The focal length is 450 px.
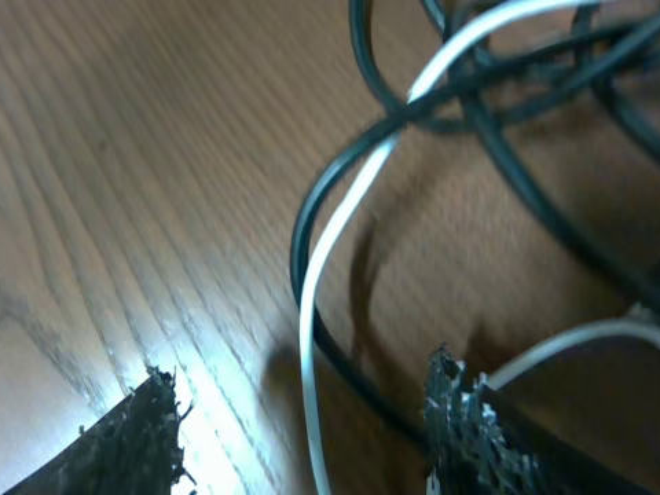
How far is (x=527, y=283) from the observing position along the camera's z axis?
13.0 cm

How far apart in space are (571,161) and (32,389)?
178 mm

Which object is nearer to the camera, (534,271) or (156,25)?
(534,271)

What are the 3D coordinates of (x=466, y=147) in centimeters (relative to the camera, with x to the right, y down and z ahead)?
(4.1, -3.0, 13.9)

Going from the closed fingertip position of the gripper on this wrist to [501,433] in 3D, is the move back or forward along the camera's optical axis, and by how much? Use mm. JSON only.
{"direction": "back", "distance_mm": 28}

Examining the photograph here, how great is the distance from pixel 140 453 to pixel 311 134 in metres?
0.10

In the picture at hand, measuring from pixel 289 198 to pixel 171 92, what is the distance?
5.8 centimetres

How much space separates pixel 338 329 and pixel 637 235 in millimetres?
87

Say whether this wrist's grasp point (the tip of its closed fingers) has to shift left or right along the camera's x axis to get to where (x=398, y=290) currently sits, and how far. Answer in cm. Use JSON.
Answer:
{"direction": "right", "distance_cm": 2.9}

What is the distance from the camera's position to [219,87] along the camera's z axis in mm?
149

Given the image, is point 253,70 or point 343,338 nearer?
point 343,338

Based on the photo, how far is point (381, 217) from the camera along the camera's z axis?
0.448 feet

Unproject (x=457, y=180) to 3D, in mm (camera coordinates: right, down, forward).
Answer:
(38, -20, 137)

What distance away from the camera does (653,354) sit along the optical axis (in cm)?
12.4

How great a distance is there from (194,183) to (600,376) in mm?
129

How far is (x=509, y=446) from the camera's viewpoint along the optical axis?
64 millimetres

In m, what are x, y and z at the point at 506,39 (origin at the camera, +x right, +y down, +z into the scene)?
(0.056, -0.066, 0.146)

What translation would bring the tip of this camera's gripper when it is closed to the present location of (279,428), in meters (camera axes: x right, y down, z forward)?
(-0.005, 0.017, 0.031)

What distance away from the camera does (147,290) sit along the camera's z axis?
0.14 m

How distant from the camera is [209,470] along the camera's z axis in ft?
0.41

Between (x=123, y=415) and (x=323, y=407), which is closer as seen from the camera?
(x=123, y=415)

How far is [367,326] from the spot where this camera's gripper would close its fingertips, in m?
0.04

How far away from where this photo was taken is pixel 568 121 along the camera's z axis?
13.9 centimetres

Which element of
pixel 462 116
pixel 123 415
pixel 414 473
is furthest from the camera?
pixel 462 116

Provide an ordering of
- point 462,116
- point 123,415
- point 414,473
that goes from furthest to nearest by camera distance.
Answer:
point 462,116 > point 414,473 > point 123,415

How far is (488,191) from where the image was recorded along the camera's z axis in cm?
13.6
